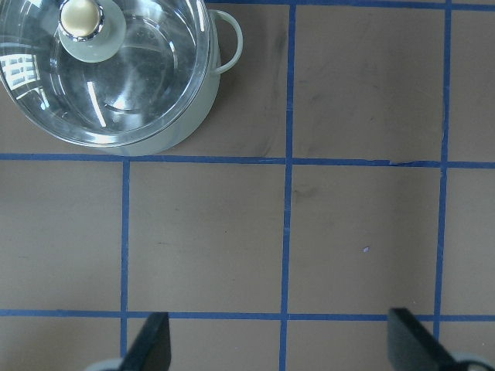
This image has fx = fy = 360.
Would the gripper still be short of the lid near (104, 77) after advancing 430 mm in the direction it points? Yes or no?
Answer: no
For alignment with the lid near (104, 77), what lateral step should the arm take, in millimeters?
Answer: left by 204
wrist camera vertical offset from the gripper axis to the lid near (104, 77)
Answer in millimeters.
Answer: up by 171
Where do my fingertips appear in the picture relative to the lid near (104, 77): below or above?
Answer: below
